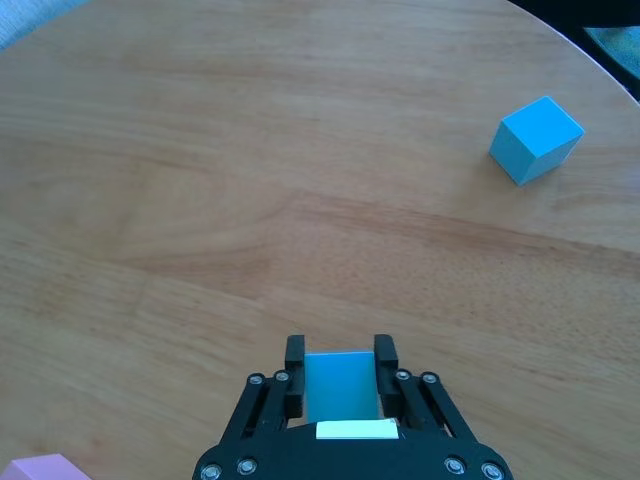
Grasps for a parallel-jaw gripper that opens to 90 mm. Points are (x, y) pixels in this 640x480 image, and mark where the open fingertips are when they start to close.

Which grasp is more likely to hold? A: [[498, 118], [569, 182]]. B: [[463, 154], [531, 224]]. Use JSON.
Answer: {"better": "A", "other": "misses"}

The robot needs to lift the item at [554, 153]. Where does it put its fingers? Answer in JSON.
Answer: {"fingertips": [[522, 103], [534, 205]]}

